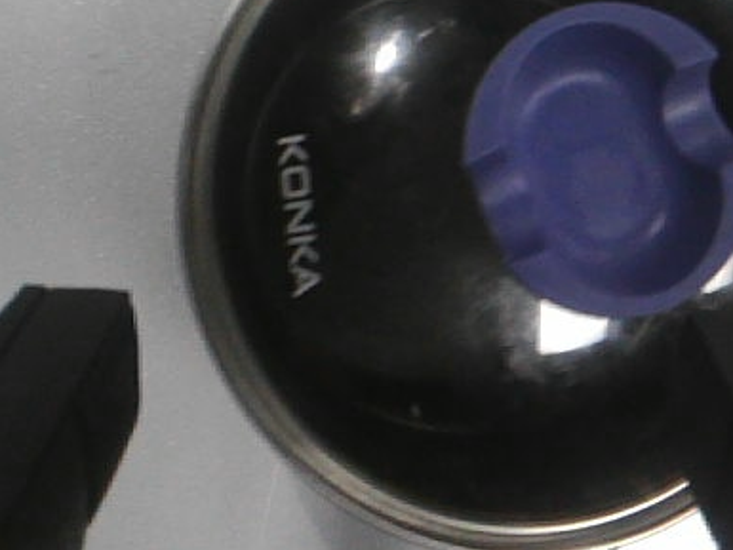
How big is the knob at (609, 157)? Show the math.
Physical size ≈ 6.2 cm
Edges: (552, 15), (671, 309)
Size in pixels = sqrt((671 - 552)^2 + (309 - 15)^2) = 317 px
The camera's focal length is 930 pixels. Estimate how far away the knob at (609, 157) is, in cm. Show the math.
Depth = focal length * physical size / size in pixels = 930 * 6.2 / 317 = 18.2 cm
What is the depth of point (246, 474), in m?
0.296
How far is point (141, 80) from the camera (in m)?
0.303
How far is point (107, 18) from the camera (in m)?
0.304
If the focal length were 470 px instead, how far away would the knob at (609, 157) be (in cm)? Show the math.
Depth = focal length * physical size / size in pixels = 470 * 6.2 / 317 = 9.2 cm
